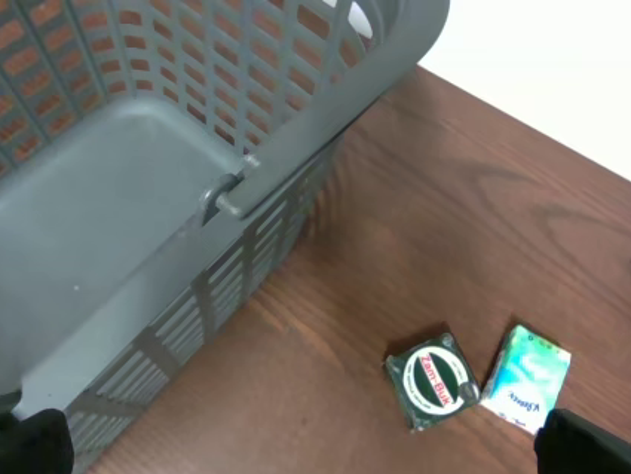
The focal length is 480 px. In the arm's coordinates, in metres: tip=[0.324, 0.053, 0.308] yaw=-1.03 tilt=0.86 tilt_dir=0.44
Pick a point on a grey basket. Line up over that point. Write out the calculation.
Grey basket: pixel (89, 177)
Going straight down, the gripper lands at: (253, 464)
Error right in the picture ≈ -0.167 m
Error up in the picture ≈ 0.252 m
Picture right, in the arm's axes = (cos(yaw), sin(yaw)) = (cos(-1.03), sin(-1.03)) = (0.515, -0.857)
Picture up, in the arm's axes = (-sin(yaw), cos(yaw)) = (0.857, 0.515)
Move = error right × picture right + error up × picture up = -0.167 × (0.515, -0.857) + 0.252 × (0.857, 0.515) = (0.130, 0.273) m
New position = tip + move = (0.324, 0.053) + (0.130, 0.273) = (0.454, 0.326) m
Length of the move = √(0.130² + 0.273²) = 0.302 m
Lined up before the move (within 0.02 m)? 0.302 ≥ 0.02, so no
